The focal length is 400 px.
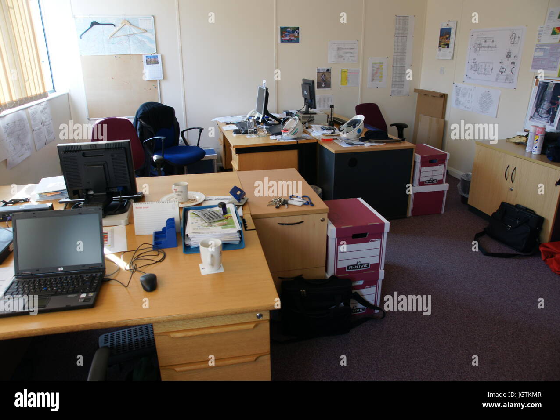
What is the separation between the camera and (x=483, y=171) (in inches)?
153

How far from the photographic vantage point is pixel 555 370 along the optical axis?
83.7 inches

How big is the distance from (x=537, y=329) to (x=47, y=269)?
271 cm

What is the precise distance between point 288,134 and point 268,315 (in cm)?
258

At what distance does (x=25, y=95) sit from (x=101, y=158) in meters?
2.11

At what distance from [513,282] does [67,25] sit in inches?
204

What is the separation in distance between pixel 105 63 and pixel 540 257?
4930 mm

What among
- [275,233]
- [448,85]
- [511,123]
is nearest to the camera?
[275,233]

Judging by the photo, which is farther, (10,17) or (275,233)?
(10,17)

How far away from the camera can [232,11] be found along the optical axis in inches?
192

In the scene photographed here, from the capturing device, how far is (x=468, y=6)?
4628mm

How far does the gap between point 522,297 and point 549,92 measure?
2.07 metres

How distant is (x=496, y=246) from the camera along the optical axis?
345 centimetres

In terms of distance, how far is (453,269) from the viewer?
3105 millimetres

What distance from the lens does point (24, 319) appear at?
4.58ft

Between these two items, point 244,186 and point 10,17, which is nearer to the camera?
point 244,186

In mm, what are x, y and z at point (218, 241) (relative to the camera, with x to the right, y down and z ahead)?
(-260, 135, 1685)

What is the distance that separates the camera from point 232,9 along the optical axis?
4864mm

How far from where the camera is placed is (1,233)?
1.89m

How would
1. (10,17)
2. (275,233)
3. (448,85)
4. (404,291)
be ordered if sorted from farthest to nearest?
(448,85) > (10,17) > (404,291) > (275,233)

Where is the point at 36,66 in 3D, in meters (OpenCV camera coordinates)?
(-2.43, -1.43, 3.93)

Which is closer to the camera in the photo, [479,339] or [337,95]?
[479,339]

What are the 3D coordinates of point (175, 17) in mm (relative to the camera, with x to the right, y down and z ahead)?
(-1245, -2297, 4732)
